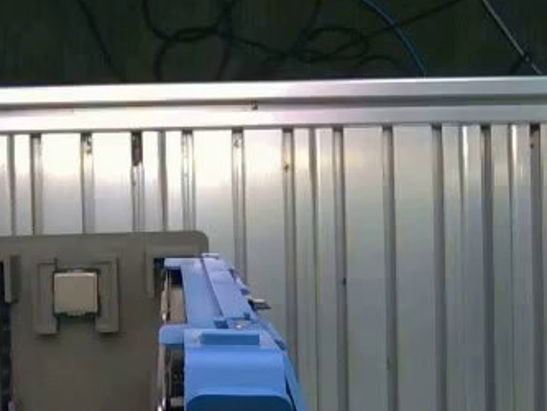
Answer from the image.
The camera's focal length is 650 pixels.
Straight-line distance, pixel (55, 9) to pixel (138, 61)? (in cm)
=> 20.6 cm
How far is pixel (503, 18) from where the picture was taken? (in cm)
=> 147.7 cm
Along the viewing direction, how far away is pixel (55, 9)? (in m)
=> 1.318 m
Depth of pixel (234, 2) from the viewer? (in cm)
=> 138.1 cm
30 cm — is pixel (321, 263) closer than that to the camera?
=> no
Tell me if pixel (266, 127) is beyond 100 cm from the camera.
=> no
